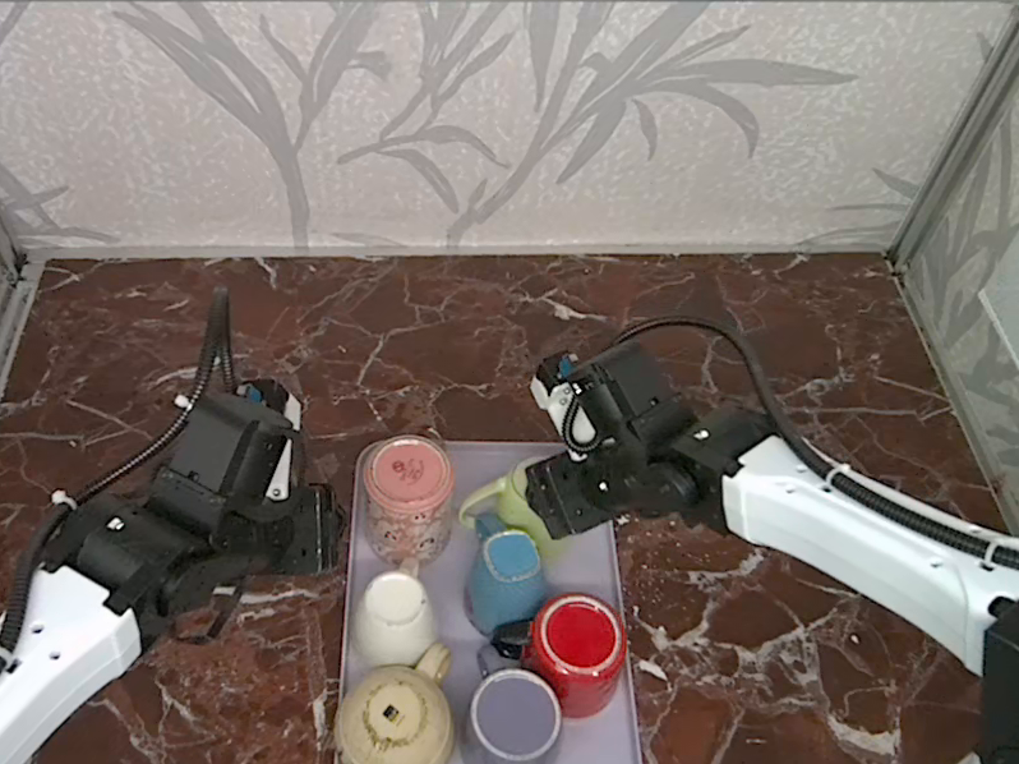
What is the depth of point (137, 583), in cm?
52.1
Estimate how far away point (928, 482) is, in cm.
102.6
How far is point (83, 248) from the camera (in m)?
1.280
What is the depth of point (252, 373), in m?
1.120
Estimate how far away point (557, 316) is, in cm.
118.1
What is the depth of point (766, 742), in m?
0.851
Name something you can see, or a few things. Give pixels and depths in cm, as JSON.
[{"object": "red mug", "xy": [577, 644], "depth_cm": 82.5}, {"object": "beige stoneware mug", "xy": [395, 723], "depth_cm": 77.3}, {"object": "white mug", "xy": [395, 618], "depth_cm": 81.5}, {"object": "lavender mug", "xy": [516, 716], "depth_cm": 77.9}]
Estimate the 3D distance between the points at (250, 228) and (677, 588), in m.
0.700
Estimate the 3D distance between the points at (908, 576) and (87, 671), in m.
0.444
